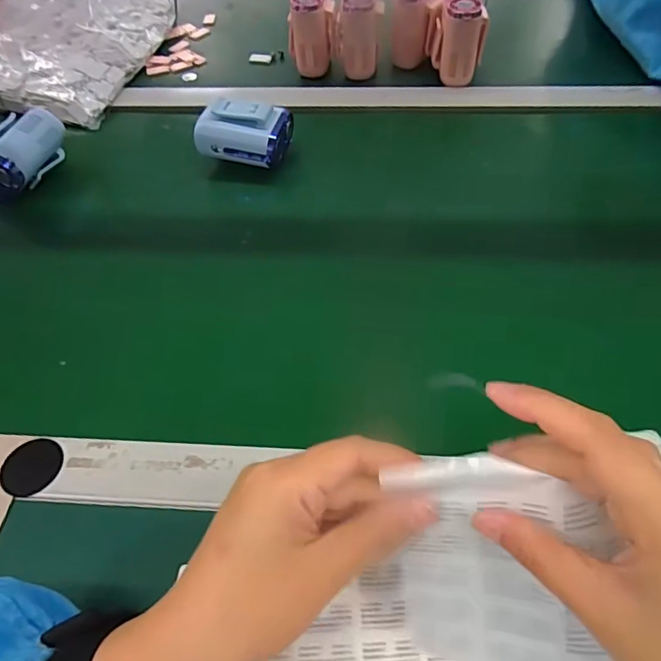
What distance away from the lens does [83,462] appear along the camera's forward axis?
1.102ft

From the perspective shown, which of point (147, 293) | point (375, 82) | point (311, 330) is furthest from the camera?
point (375, 82)

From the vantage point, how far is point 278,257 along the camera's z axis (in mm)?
576

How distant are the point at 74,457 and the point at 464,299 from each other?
424 mm

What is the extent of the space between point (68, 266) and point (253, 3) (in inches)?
21.82

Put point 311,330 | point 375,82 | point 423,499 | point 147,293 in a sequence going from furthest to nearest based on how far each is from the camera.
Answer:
point 375,82
point 311,330
point 147,293
point 423,499

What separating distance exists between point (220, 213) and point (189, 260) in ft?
0.21

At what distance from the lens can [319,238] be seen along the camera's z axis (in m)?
0.59

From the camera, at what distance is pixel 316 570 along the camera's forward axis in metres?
0.19

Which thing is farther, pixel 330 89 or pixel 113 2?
pixel 113 2

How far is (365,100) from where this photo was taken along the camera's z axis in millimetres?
625

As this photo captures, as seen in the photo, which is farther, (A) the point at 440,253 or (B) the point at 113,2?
(B) the point at 113,2

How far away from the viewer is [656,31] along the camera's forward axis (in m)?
0.56

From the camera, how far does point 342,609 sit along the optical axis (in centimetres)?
27.1

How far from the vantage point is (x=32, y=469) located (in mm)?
334

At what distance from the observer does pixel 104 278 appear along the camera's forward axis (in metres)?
0.46

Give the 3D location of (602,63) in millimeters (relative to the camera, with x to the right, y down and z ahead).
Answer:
(410, -402, 737)

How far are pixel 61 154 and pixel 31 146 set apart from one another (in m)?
0.04

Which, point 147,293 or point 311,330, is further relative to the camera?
point 311,330

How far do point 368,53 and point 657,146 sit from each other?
1.195 feet

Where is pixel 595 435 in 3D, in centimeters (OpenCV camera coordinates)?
(8.6, 3.4, 16.2)

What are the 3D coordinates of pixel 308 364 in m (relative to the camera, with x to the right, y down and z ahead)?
(-0.025, 0.039, 0.584)

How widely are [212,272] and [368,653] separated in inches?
15.20
